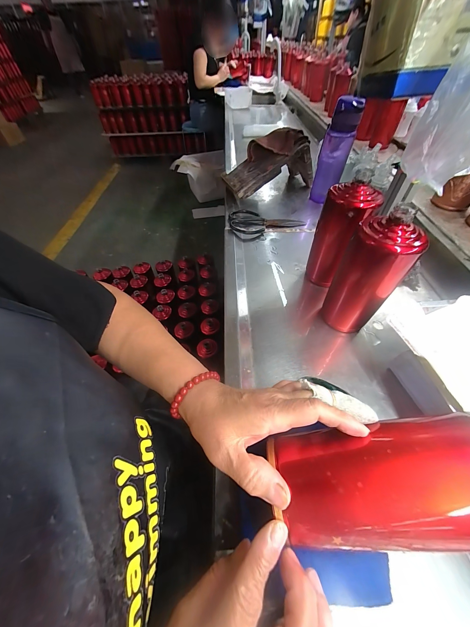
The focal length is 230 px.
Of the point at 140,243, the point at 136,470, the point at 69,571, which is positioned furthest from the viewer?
the point at 140,243

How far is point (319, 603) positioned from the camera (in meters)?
0.147

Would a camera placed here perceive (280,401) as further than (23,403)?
Yes

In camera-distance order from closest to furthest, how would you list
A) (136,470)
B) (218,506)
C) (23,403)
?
(23,403) < (136,470) < (218,506)

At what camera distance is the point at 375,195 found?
1.156ft

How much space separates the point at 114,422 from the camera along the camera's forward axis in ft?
0.613

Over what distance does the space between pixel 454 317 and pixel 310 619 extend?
38.8cm

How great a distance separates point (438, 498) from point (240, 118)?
6.400 ft

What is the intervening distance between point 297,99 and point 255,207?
62.45 inches

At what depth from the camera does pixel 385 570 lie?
0.189 meters

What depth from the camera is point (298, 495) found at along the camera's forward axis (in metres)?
0.181

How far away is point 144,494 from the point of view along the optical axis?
17.6 centimetres

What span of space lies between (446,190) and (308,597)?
0.866 meters

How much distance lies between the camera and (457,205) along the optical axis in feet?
1.997

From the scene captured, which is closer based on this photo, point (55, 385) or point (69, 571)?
point (69, 571)

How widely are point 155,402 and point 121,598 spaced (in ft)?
0.770

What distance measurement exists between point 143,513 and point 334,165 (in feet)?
2.654

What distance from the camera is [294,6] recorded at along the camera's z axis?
4.400 feet

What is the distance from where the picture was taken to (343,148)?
60.7cm

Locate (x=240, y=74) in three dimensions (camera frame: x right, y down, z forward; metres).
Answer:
(0.049, -2.095, 2.017)

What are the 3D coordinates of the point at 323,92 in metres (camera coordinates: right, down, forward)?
(0.577, -1.444, 1.501)

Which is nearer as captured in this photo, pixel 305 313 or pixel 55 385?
pixel 55 385

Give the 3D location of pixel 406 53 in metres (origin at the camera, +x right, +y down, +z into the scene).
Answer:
(0.240, -0.364, 0.322)
